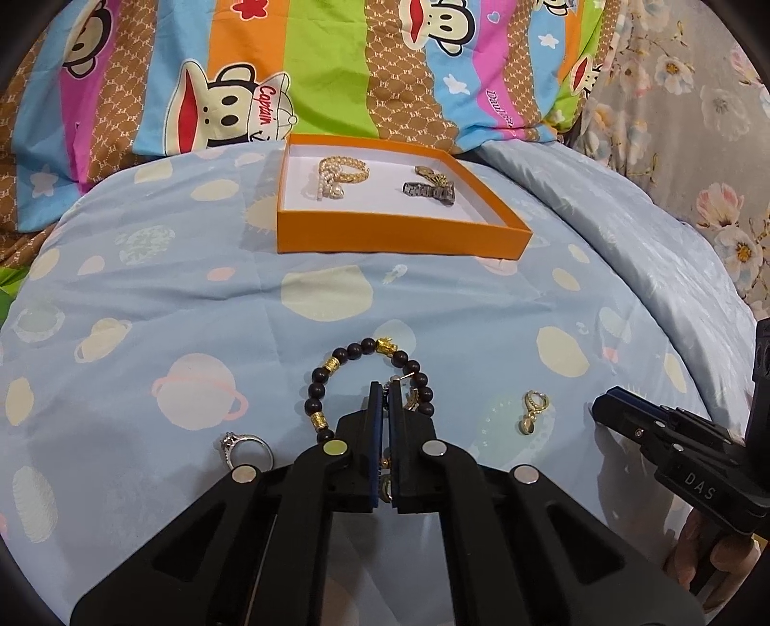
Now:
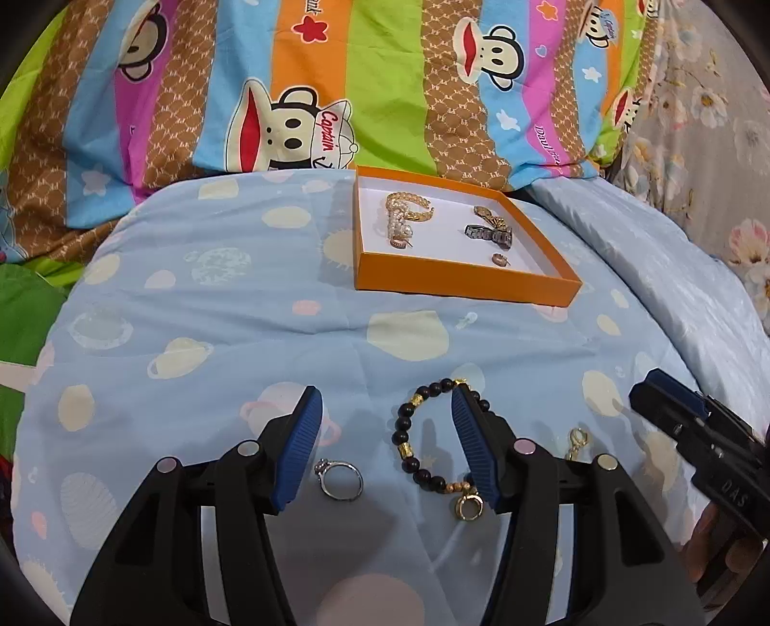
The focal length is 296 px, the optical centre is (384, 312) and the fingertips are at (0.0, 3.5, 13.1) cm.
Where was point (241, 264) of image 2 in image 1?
[165, 240]
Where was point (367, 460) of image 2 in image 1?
[277, 432]
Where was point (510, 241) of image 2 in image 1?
[452, 196]
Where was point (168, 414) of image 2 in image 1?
[89, 397]
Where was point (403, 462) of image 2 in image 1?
[317, 435]
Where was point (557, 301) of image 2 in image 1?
[504, 253]
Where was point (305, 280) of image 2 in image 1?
[225, 249]
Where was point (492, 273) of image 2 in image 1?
[427, 223]
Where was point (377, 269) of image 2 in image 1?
[294, 227]
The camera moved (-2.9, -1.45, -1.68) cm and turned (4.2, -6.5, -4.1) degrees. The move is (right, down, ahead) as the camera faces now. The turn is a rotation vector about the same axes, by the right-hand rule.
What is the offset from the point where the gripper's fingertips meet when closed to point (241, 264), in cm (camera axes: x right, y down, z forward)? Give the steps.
Same point in image 1: (165, 240)
Lens distortion: too large to triangulate
Depth: about 21.3 cm
Right of the camera: about -11.3 cm
Down from the camera: about -3.9 cm
From the fingertips = (right, down, depth) - fingertips = (-11.3, -3.9, 21.3) - (0.0, 3.5, 13.1) = (-11.3, -7.4, 8.2) cm
Between the fingers? no
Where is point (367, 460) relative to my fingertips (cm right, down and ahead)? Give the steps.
Same point in image 1: (277, 432)
Lens distortion: too large to triangulate
Depth: about 13.1 cm
Right of the camera: about -0.9 cm
Down from the camera: about 7.1 cm
From the fingertips = (right, down, depth) - fingertips = (-0.9, 7.1, 13.1) - (0.0, 3.5, 13.1) = (-0.9, 3.6, 0.0) cm
Between the fingers? no
